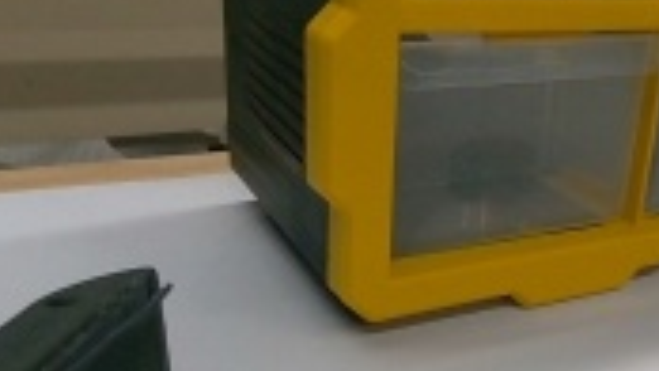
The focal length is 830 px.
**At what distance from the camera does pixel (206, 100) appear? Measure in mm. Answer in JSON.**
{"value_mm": 1505}

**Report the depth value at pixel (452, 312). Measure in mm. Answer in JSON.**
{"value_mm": 317}

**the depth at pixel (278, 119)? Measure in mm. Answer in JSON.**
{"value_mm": 332}

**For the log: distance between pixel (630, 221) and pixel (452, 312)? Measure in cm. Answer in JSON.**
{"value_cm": 9.0}

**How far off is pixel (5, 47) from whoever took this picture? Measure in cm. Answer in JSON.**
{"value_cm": 137.1}

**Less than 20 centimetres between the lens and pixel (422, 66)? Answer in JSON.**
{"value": false}

